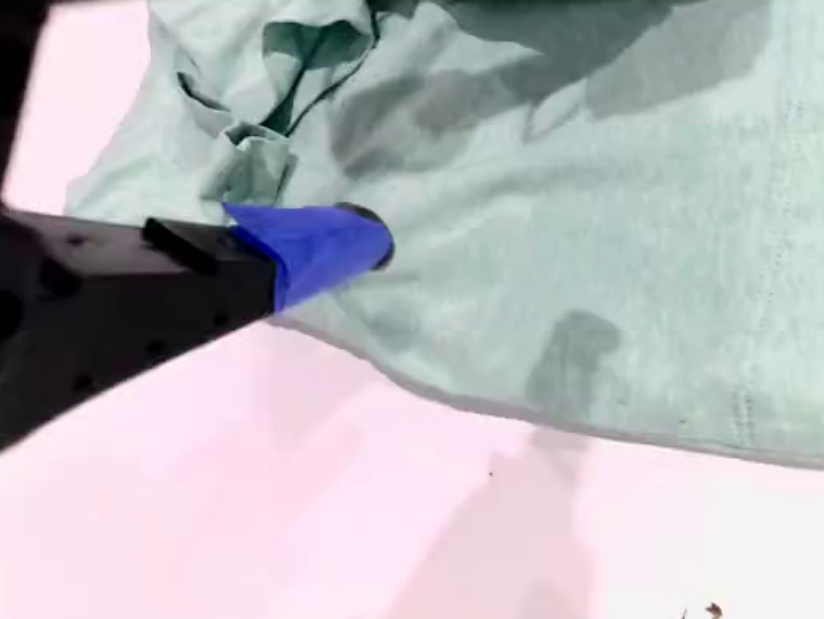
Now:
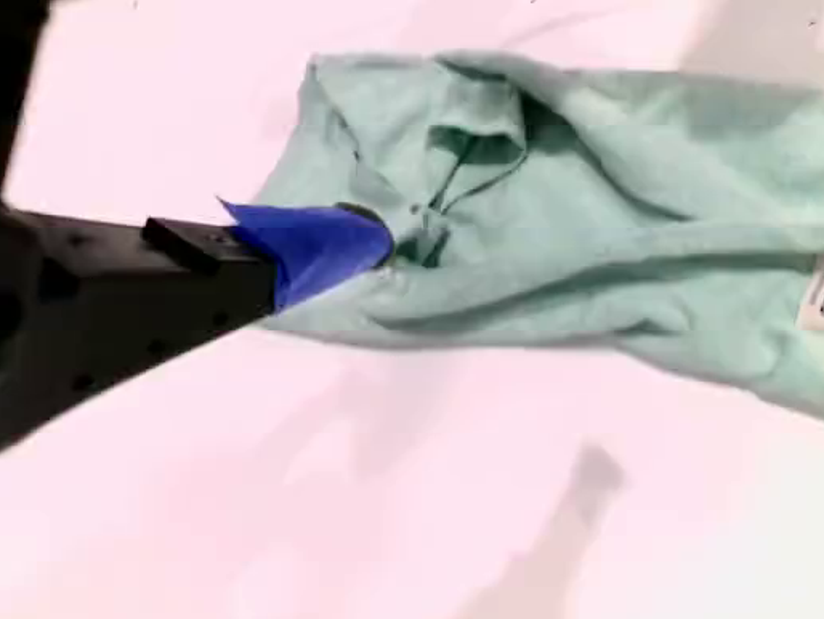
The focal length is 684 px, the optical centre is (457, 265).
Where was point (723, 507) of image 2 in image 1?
[653, 539]
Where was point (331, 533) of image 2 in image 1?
[204, 605]
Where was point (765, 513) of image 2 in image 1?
[702, 544]
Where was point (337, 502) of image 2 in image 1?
[214, 566]
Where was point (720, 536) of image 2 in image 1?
[650, 577]
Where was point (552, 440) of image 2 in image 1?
[458, 470]
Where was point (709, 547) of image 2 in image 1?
[638, 593]
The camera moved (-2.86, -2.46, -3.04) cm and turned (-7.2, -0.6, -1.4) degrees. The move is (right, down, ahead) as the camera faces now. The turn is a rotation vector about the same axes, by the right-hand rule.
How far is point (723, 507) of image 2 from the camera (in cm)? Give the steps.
Same point in image 1: (653, 539)
Lens distortion: too large to triangulate
Estimated depth: about 18.6 cm
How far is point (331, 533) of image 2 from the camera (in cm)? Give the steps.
Same point in image 1: (204, 605)
Lens distortion: too large to triangulate
Estimated depth: about 24.9 cm
